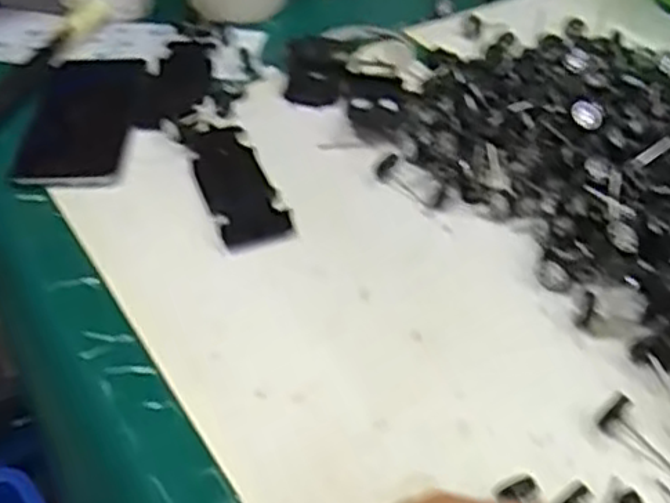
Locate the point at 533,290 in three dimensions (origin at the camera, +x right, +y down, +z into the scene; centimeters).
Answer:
(11.8, 2.3, 50.9)

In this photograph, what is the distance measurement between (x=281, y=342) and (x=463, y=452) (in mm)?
116

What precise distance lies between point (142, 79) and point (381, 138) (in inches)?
8.25

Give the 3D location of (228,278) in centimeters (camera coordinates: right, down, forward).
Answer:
(-6.4, 1.6, 52.2)

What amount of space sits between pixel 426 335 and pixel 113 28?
0.441 metres

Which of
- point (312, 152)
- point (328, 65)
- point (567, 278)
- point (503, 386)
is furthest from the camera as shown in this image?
point (328, 65)

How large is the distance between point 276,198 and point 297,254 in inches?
1.85

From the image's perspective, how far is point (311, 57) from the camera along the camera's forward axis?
0.684 m

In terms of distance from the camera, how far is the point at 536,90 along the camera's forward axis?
62.1 cm

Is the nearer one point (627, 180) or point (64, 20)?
point (627, 180)

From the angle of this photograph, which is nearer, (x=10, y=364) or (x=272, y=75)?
(x=272, y=75)

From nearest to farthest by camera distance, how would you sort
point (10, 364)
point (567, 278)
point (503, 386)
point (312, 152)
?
point (503, 386)
point (567, 278)
point (312, 152)
point (10, 364)

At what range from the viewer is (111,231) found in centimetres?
56.4

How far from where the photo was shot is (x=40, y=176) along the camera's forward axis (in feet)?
1.887

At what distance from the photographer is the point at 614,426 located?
0.443 meters

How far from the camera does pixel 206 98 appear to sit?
0.656 metres

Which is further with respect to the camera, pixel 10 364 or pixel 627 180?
pixel 10 364

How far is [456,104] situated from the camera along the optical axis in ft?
2.113

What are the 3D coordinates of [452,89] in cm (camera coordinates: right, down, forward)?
(9.1, -12.6, 64.9)

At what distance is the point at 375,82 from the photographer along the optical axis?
67.0cm

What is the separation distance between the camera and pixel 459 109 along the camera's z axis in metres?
0.644

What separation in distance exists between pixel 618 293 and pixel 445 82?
22.8 cm

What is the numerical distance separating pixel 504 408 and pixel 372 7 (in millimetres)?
508
